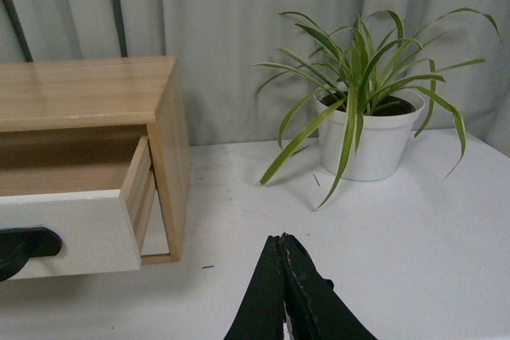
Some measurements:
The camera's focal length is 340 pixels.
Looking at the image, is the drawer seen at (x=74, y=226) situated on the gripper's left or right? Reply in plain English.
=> I'd say left.
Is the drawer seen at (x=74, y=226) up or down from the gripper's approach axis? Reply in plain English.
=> It's down in the gripper's frame.
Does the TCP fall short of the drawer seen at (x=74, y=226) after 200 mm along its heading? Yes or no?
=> no
